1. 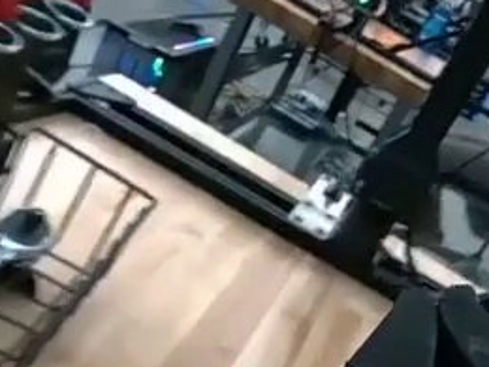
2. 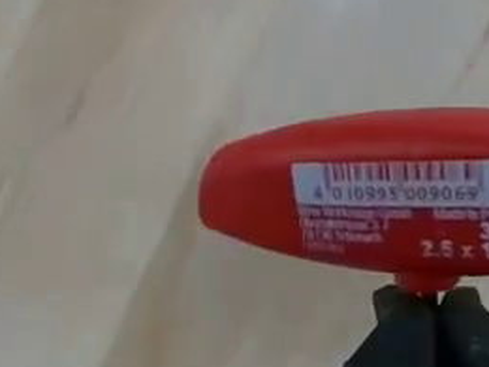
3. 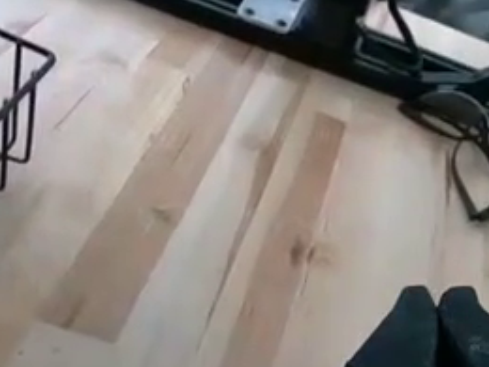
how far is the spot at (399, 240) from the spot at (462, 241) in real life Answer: about 5.4 cm
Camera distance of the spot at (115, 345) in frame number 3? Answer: about 35.3 cm
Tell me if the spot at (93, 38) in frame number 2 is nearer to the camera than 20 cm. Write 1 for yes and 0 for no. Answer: 1
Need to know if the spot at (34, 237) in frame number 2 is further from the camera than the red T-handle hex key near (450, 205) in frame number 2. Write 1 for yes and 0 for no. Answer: 1
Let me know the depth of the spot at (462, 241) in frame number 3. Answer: about 45.4 cm
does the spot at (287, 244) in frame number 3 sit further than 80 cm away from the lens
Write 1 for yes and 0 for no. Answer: 0
